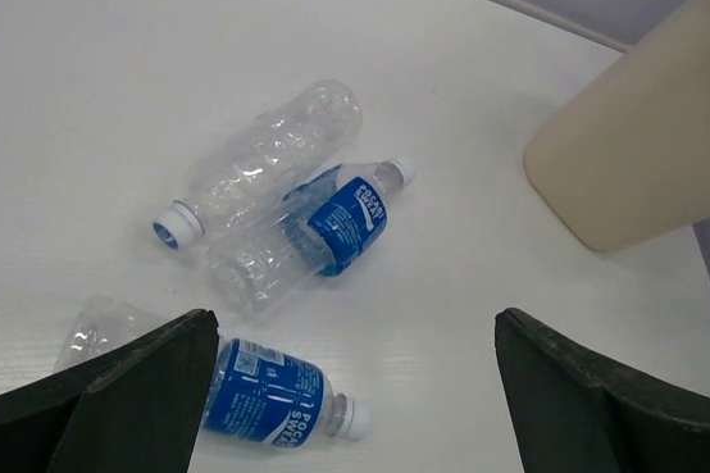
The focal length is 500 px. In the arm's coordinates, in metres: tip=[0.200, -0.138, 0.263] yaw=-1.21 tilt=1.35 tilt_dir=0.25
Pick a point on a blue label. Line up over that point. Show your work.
Blue label: pixel (264, 392)
Spot straight below the gripper: (226, 411)
Gap right in the picture ≈ 0.021 m
Gap up in the picture ≈ 0.012 m
Picture right, in the arm's axes = (cos(yaw), sin(yaw)) = (cos(-1.21), sin(-1.21)) = (0.353, -0.936)
Picture up, in the arm's axes = (-sin(yaw), cos(yaw)) = (0.936, 0.353)
Move = gap right * picture right + gap up * picture up = 0.021 * (0.353, -0.936) + 0.012 * (0.936, 0.353) = (0.019, -0.015) m
Target = tip + move = (0.200, -0.138) + (0.019, -0.015) = (0.219, -0.153) m
Distance to move = sqrt(0.019^2 + (-0.015)^2) = 0.024 m
Lined up already (within 0.02 m)? 0.024 >= 0.02, so no
